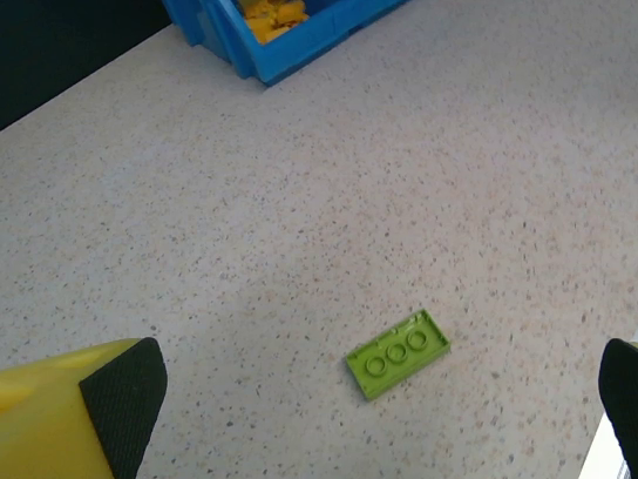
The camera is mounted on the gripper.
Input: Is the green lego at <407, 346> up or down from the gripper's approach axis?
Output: down
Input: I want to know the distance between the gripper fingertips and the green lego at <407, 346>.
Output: 224 mm
